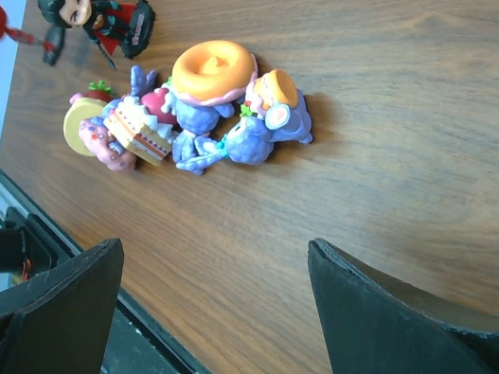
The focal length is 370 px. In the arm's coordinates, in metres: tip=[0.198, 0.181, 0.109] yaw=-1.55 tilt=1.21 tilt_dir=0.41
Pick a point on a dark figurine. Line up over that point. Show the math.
Dark figurine: at (113, 24)
Going straight down, the gripper lands at: (331, 250)
Gap right in the picture ≈ -0.195 m
Gap up in the picture ≈ 0.222 m
Picture right, in the arm's axes = (cos(yaw), sin(yaw)) = (cos(-1.55), sin(-1.55)) = (0.021, -1.000)
Picture up, in the arm's axes = (-sin(yaw), cos(yaw)) = (1.000, 0.021)
Move = gap right · picture right + gap up · picture up = -0.195 · (0.021, -1.000) + 0.222 · (1.000, 0.021) = (0.218, 0.200) m
Target = tip + move = (0.198, 0.181) + (0.218, 0.200) = (0.416, 0.381) m
Distance to move = √(0.218² + 0.200²) = 0.296 m
Lined up before moving (within 0.02 m)? 0.296 ≥ 0.02, so no
